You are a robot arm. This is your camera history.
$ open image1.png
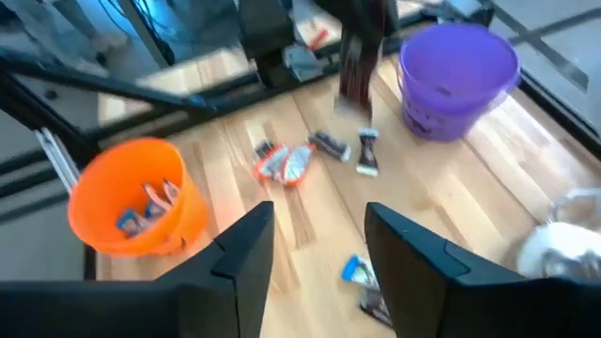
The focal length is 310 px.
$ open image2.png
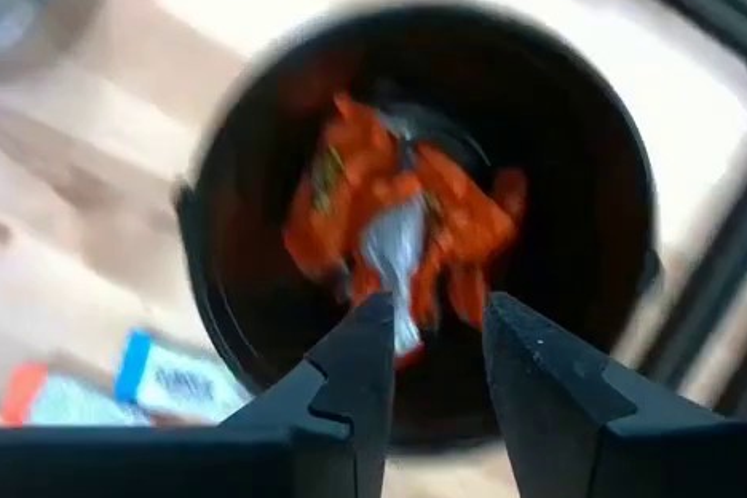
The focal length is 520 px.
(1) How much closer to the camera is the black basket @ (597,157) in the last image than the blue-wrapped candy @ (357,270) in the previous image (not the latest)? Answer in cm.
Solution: 19.6 cm
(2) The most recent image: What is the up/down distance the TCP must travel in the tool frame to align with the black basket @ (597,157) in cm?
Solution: up by 1.6 cm
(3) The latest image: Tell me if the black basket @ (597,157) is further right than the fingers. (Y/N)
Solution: Y
